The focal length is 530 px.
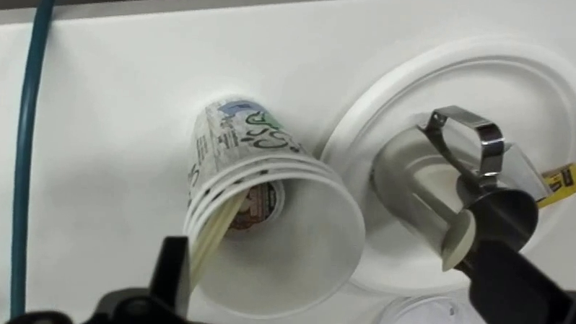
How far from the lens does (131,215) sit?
0.37m

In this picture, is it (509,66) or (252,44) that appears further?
(509,66)

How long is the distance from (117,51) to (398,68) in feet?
0.59

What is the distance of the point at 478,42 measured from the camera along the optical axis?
365 mm

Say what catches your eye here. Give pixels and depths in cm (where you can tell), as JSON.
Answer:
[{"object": "green cable", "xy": [27, 130]}, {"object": "white fork", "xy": [215, 234], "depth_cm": 24.5}, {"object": "stacked coffee cups", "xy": [234, 140], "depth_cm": 28.0}]

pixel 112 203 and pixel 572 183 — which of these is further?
pixel 572 183

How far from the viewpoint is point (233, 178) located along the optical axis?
0.792ft

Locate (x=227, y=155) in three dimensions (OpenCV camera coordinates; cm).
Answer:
(-3.1, -0.3, 26.8)

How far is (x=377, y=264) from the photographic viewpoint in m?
0.45

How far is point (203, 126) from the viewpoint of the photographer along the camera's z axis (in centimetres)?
32.4

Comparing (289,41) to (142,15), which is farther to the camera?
(289,41)

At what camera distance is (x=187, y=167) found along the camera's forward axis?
1.209 feet

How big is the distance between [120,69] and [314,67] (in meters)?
0.13

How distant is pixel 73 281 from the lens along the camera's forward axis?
38.7cm

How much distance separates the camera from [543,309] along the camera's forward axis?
0.13 meters

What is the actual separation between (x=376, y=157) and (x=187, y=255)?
0.915 ft

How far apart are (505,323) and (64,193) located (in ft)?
0.97

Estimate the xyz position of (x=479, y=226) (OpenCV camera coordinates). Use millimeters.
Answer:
(117, 40, 339)
